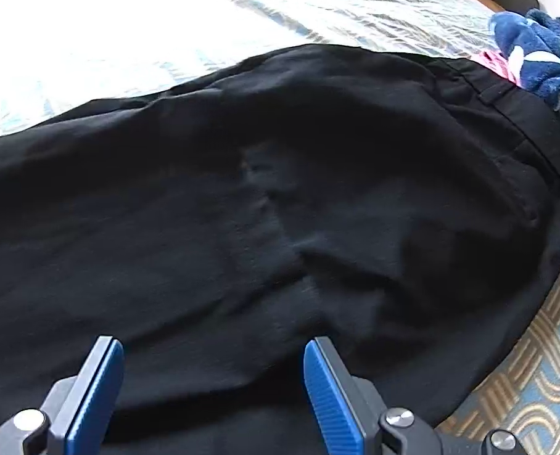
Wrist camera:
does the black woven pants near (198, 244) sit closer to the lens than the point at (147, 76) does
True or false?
True.

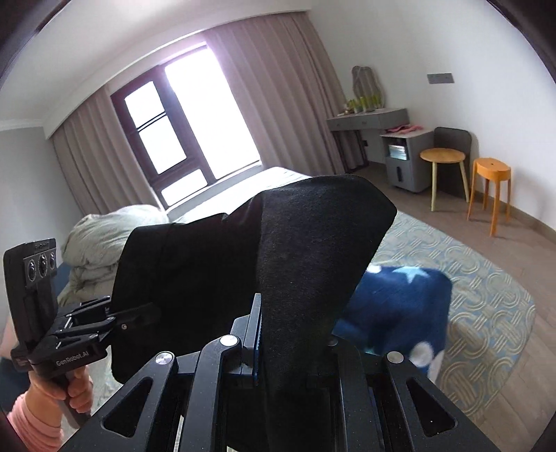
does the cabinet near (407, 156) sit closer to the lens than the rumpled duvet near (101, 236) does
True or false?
False.

